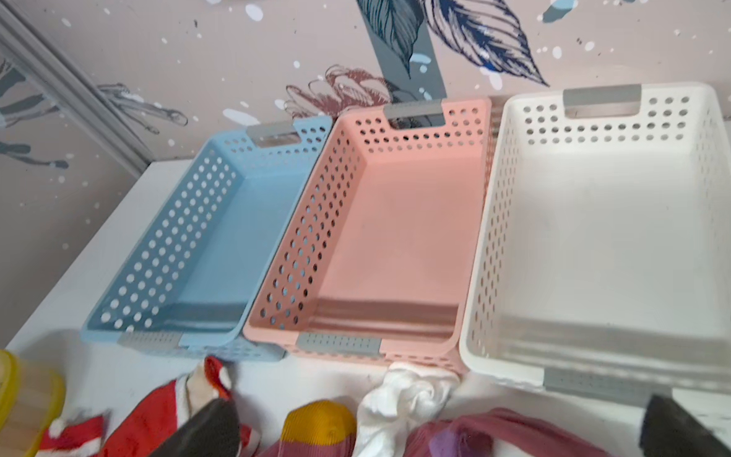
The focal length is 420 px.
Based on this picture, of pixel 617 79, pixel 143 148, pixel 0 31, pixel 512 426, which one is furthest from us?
pixel 143 148

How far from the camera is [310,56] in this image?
1.982 feet

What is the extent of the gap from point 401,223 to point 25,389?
448mm

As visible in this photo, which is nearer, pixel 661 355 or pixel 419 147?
pixel 661 355

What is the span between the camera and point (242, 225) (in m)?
0.640

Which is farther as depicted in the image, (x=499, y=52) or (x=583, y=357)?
(x=499, y=52)

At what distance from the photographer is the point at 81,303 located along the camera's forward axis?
0.687m

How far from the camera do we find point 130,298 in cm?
55.4

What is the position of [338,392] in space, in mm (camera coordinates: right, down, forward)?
(-22, 147, 438)

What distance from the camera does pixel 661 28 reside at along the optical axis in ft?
1.336

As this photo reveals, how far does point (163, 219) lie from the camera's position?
592 mm

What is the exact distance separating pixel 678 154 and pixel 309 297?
0.441 metres

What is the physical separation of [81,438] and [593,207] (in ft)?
1.954

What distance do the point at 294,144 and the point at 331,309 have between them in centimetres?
24.4

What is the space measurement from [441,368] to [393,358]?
0.145ft

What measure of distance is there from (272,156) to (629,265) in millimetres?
501

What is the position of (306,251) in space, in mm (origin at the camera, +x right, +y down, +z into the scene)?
(-62, 22, 498)

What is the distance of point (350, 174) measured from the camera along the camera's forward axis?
574 millimetres

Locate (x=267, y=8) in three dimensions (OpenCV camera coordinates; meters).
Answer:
(-0.130, -0.279, 0.569)

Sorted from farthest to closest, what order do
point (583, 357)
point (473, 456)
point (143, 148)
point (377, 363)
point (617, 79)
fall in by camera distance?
point (143, 148) > point (617, 79) > point (377, 363) > point (583, 357) > point (473, 456)

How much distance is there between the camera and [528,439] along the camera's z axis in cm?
29.8

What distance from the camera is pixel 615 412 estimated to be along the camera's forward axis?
1.060 feet

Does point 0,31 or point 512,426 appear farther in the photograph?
point 0,31
